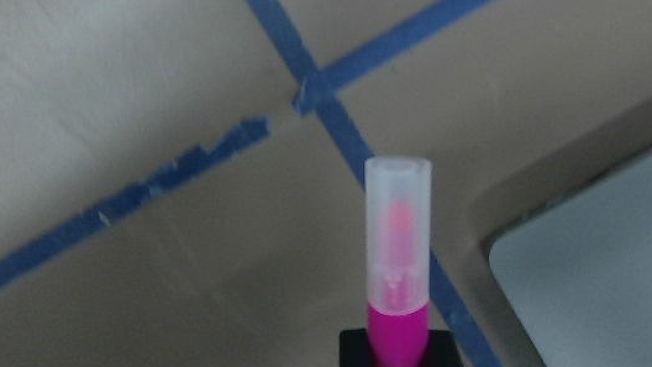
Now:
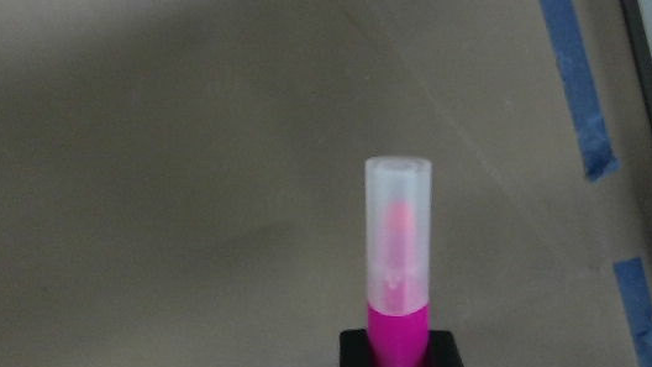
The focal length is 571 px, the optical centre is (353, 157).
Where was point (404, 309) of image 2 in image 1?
moved
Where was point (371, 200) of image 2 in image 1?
moved
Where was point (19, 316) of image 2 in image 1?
out of view
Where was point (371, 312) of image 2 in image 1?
moved
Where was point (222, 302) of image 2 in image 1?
out of view
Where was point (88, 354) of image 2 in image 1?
out of view
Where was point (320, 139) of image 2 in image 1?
out of view
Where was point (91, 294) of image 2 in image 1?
out of view
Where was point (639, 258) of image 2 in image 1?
out of view
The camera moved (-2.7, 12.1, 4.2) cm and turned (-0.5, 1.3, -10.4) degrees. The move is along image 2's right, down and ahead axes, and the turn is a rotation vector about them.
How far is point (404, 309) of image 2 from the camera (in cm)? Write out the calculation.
Match in image 1: it moved, so can't triangulate
Depth ≈ 14.1 cm
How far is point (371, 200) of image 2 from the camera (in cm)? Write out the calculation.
Match in image 1: it moved, so can't triangulate
Depth ≈ 14.2 cm
